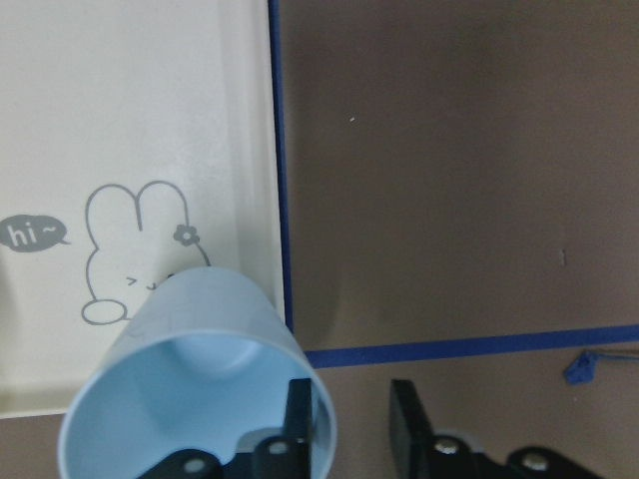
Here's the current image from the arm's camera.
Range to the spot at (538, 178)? About 0.214 m.
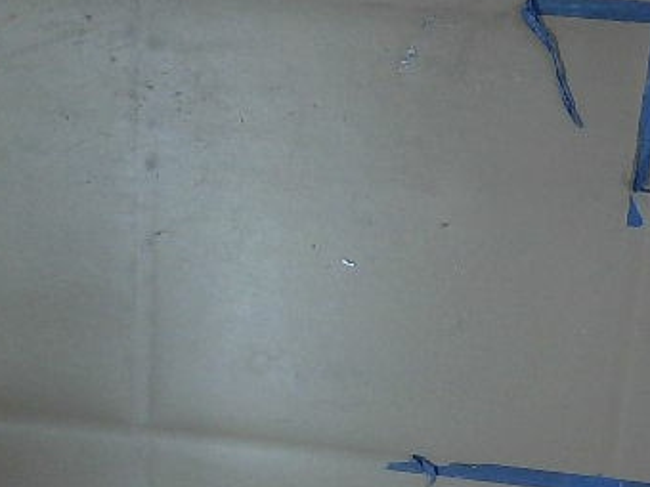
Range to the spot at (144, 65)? About 0.454 m.
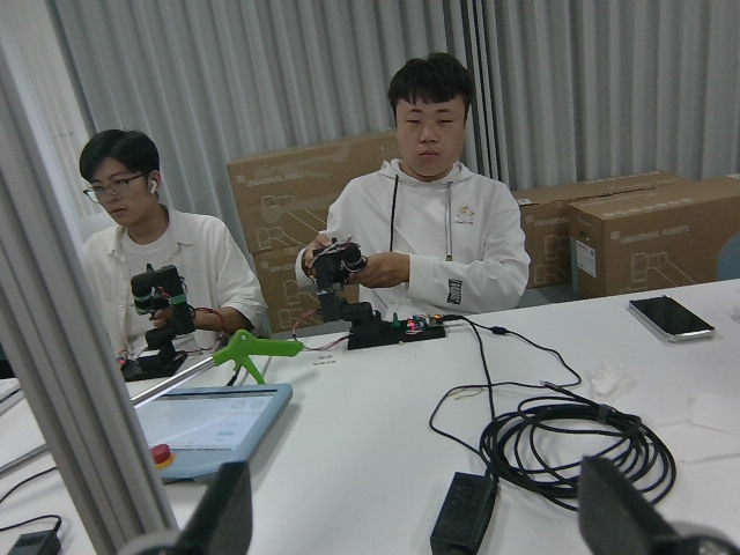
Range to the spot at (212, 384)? About 1.036 m.
